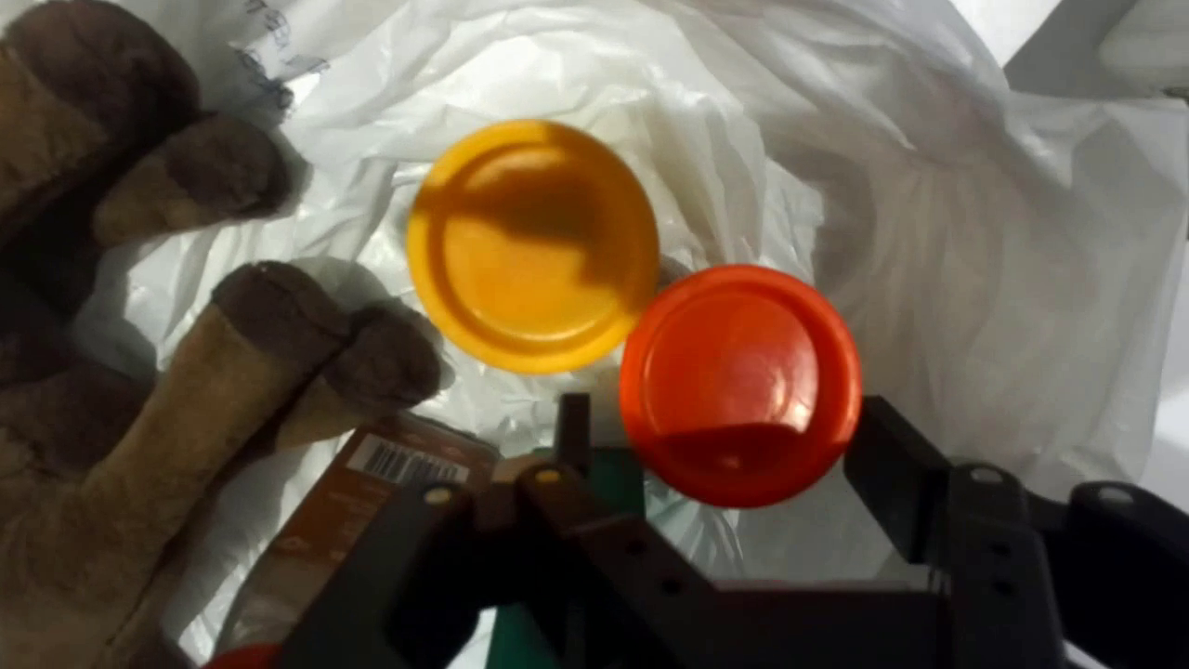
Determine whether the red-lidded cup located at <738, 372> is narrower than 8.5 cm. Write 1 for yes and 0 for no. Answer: 1
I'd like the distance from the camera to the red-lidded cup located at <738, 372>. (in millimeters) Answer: 147 mm
